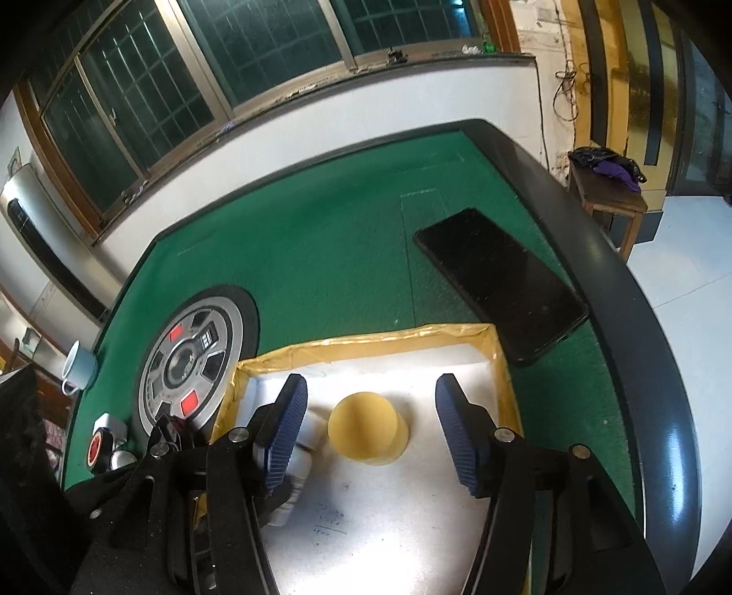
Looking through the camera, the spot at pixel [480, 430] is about 7.8 centimetres away.
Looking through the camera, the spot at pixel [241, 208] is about 47.3 centimetres away.
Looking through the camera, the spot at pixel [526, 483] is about 5.3 centimetres away.
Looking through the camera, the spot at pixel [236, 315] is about 28.0 centimetres away.
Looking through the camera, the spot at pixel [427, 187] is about 31.7 centimetres away.
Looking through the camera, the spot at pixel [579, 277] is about 17.3 centimetres away.
